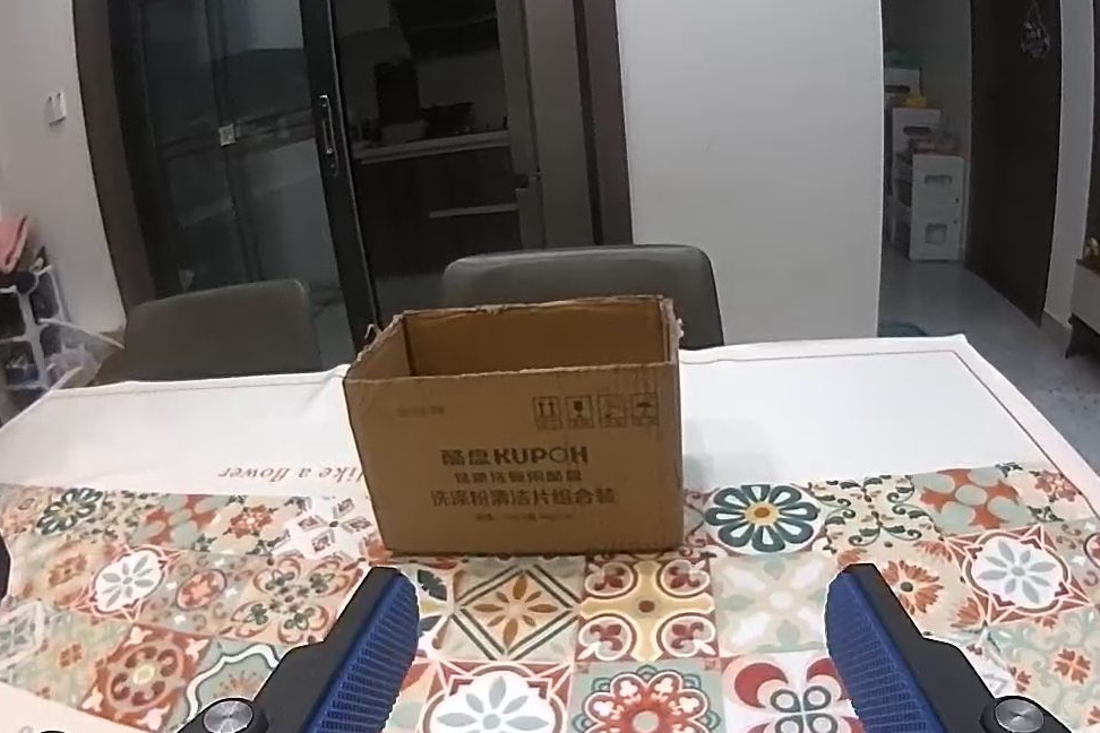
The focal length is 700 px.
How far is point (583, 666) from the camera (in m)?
0.408
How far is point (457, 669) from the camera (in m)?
0.409
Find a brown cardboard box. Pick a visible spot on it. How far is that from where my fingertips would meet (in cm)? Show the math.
Where the fingertips would meet: at (626, 581), depth ≈ 12.9 cm
Brown cardboard box: at (506, 429), depth ≈ 45.7 cm
Forward = object depth − fingertip depth = 45.7 − 12.9 = 32.8 cm
Right of the fingertips ≈ -7.7 cm
Down from the fingertips ≈ -1.0 cm
Straight-line distance = √(forward² + right² + down²) = √(32.8² + (-7.7)² + (-1.0)²) = 33.7 cm
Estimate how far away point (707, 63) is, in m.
1.386
